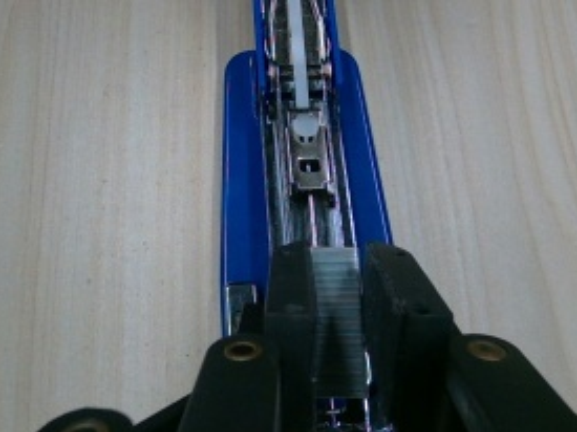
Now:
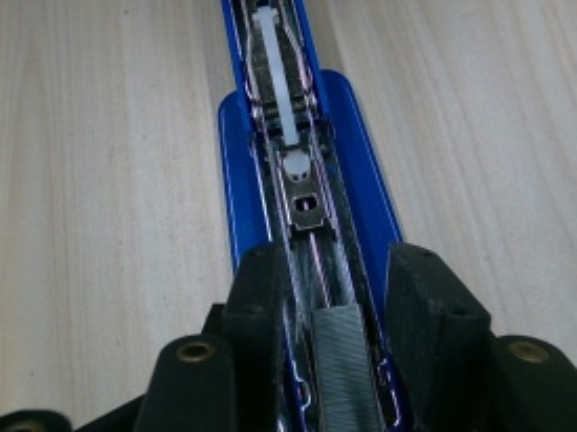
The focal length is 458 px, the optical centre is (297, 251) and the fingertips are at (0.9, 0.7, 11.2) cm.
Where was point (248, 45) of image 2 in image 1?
[272, 5]
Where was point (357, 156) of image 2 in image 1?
[356, 135]
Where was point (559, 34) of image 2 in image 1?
[547, 59]
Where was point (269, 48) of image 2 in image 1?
[291, 13]
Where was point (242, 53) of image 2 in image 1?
[265, 12]
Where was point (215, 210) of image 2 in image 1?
[208, 164]
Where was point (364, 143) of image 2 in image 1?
[363, 125]
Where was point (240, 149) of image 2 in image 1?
[243, 108]
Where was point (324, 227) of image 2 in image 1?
[323, 191]
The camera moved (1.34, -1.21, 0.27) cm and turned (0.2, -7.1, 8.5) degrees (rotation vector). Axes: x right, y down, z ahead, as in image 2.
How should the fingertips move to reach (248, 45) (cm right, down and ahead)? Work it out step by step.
Match in image 1: (272, 5)
Lens distortion: small
Without the rotation = (272, 5) rotated by (-0.2, 7.1, -8.5) degrees = (293, 10)
Disparity in x = 293 - 248 = 45 px
Pixels from centre = 293 - 297 = -4 px
Depth = (focal length * move right - pixels from centre * move ahead) / disparity = (458 * 1.34 - (-4) * 0.27) / 45 = (613.72 - (-1.08)) / 45 = 614.8 / 45 = 13.7 cm
Right of the camera = (x - centre x) * depth / focal length = (248 - 297) * 13.7 / 458 = -1.5 cm
Down from the camera = (y - centre y) * depth / focal length = (45 - 251) * 13.7 / 458 = -6.2 cm
From the fingertips = (right, down, depth) - fingertips = (-1.5, -6.2, 13.7) - (0.9, 0.7, 11.2) = (-2.4, -6.9, 2.5) cm
Is that point where the fingertips would close? no
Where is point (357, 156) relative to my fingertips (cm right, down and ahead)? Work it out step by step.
Match in image 1: (356, 135)
Lens distortion: small
Without the rotation = (356, 135) rotated by (-0.2, 7.1, -8.5) degrees = (396, 122)
Disparity in x = 396 - 357 = 39 px
Pixels from centre = 396 - 297 = 99 px
Depth = (focal length * move right - pixels from centre * move ahead) / disparity = (458 * 1.34 - 99 * 0.27) / 39 = (613.72 - 26.73) / 39 = 586.99 / 39 = 15.1 cm
Right of the camera = (x - centre x) * depth / focal length = (357 - 297) * 15.1 / 458 = 2.0 cm
Down from the camera = (y - centre y) * depth / focal length = (156 - 251) * 15.1 / 458 = -3.1 cm
From the fingertips = (right, down, depth) - fingertips = (2.0, -3.1, 15.1) - (0.9, 0.7, 11.2) = (1.1, -3.8, 3.9) cm
Is that point where the fingertips would close? no
